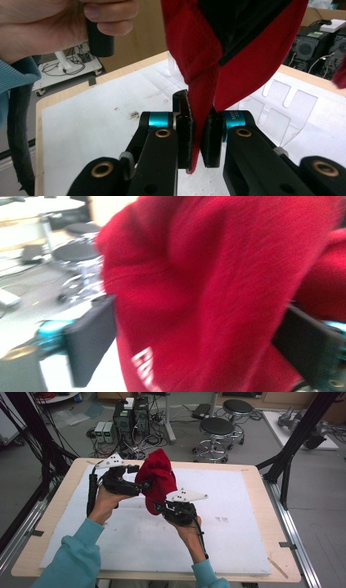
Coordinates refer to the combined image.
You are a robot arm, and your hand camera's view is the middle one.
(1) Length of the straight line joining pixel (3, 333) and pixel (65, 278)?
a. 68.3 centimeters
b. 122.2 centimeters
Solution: a
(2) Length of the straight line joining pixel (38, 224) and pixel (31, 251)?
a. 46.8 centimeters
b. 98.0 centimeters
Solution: a
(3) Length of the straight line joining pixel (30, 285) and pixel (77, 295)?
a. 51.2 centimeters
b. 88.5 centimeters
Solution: a
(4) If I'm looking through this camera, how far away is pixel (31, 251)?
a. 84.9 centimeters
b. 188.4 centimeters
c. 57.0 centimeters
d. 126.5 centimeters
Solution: b
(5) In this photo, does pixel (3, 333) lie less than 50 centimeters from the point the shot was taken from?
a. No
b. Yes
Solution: a
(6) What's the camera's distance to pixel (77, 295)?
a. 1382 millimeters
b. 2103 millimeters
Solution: a
